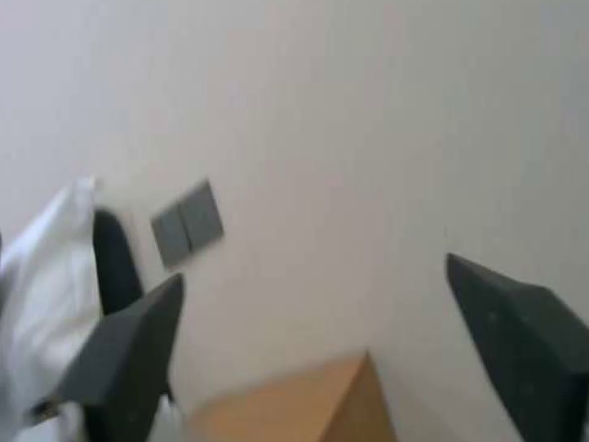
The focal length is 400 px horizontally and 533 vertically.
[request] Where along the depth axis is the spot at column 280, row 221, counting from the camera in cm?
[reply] 74.4
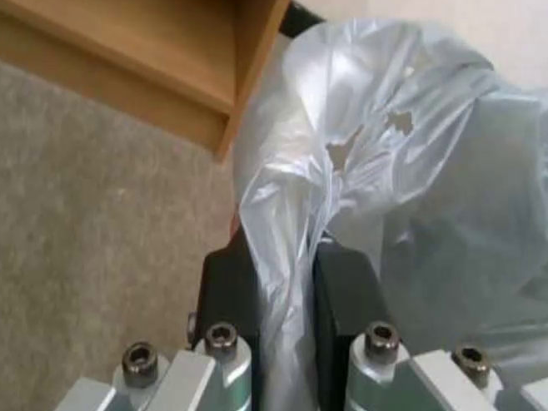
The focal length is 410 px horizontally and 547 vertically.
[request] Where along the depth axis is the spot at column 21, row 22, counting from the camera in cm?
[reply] 40.7
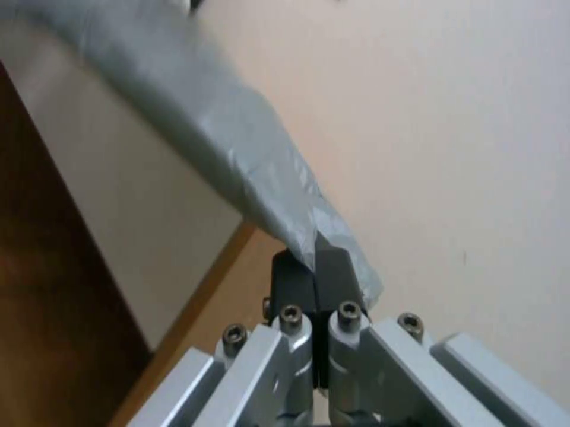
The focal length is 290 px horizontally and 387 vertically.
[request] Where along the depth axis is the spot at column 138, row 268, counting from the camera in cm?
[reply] 25.8
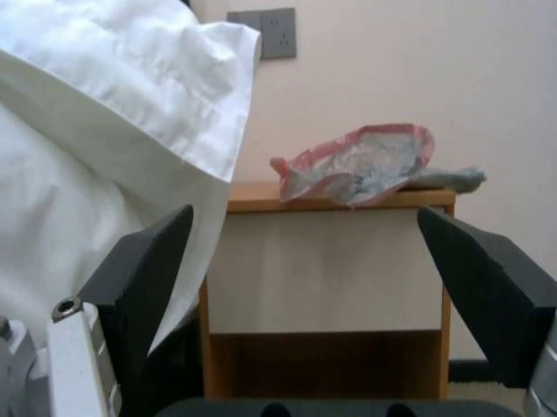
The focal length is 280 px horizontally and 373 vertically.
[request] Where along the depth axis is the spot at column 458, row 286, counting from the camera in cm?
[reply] 9.9
